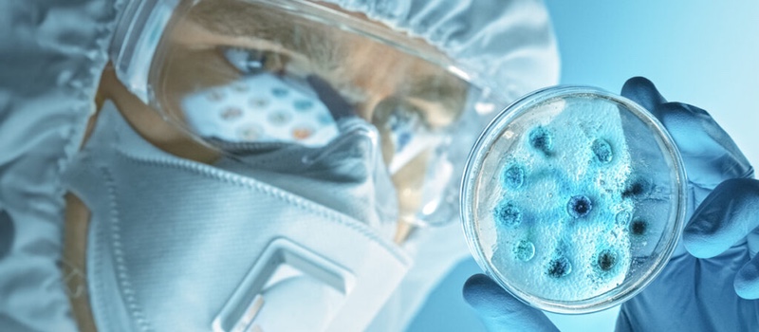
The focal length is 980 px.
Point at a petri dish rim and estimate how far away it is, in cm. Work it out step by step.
Position in the image: (477, 169)
Edges: (481, 133), (665, 264)
Apparent span = √((665 - 481)² + (264 - 133)²) = 226 px
Actual span ≈ 9.0 cm
Depth = focal length · actual span / apparent span = 980 · 9.0 / 226 = 39.0 cm
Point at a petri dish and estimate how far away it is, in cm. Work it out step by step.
Position in the image: (573, 198)
Edges: (514, 295), (634, 103)
Apparent span = √((634 - 514)² + (295 - 103)²) = 226 px
Actual span ≈ 8.9 cm
Depth = focal length · actual span / apparent span = 980 · 8.9 / 226 = 38.6 cm
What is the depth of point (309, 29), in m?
0.487
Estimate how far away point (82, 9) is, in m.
0.467
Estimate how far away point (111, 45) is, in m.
0.478
